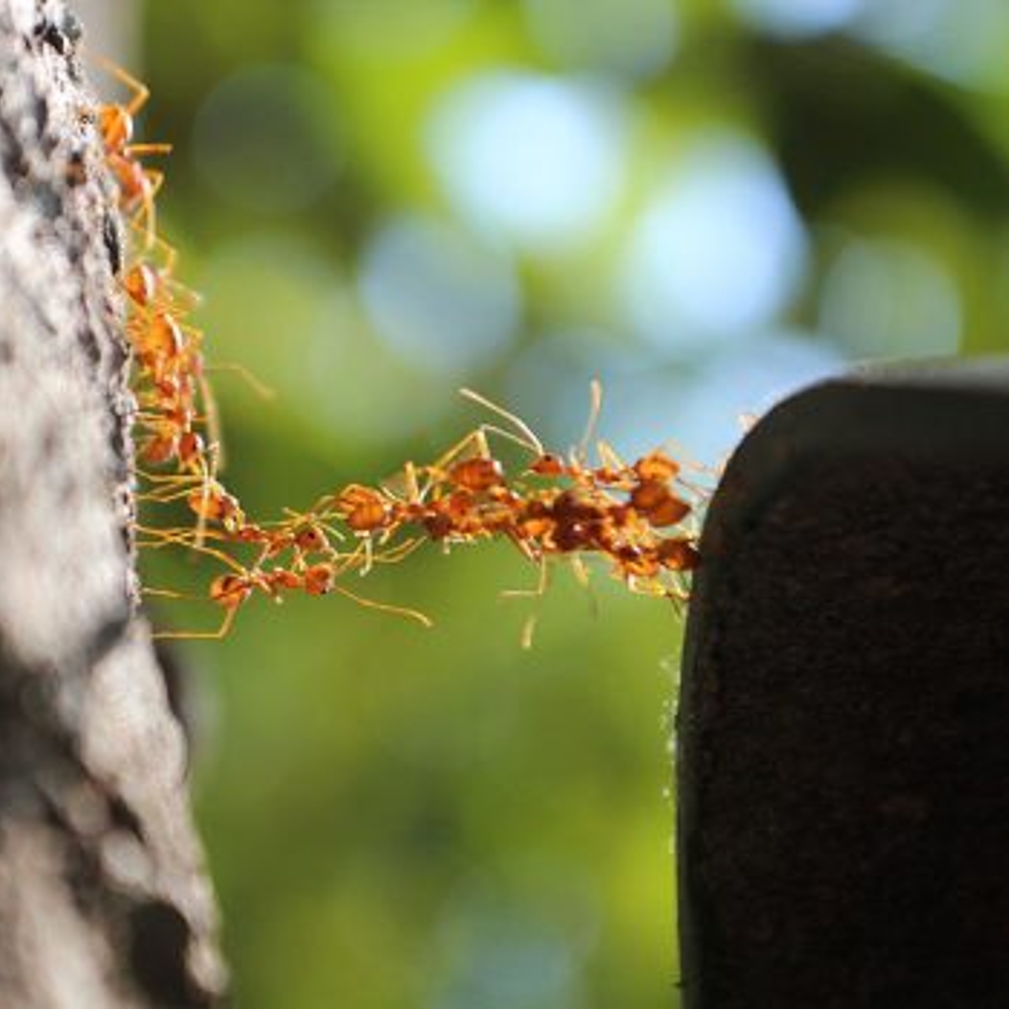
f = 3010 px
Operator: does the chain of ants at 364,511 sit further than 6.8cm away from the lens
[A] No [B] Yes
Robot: B
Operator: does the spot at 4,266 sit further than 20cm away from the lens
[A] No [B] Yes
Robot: A
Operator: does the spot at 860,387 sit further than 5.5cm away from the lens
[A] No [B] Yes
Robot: B
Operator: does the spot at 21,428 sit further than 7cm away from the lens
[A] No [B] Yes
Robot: B
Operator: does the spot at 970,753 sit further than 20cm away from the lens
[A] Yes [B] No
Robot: B
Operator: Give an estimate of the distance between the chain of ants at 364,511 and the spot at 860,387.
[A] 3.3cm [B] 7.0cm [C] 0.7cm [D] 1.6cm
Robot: A
